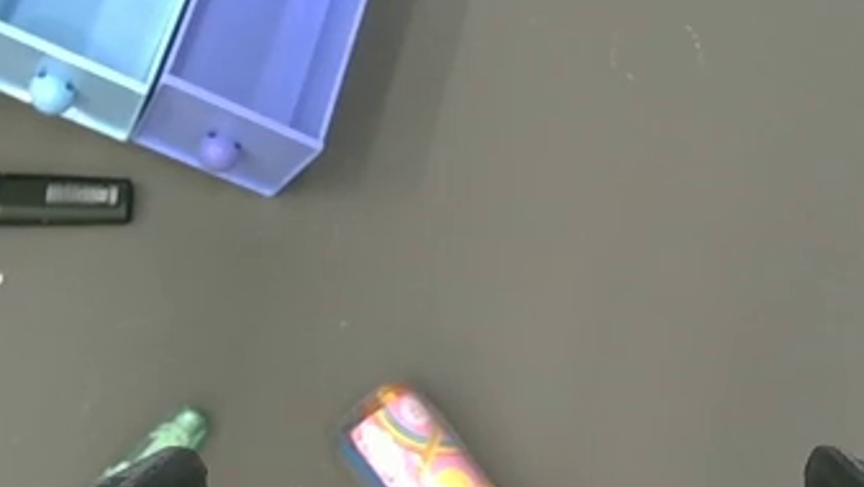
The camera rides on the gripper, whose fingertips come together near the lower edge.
The straight-line distance between the gripper tips and the outer light blue bin at pixel (75, 14) is 430 millimetres.
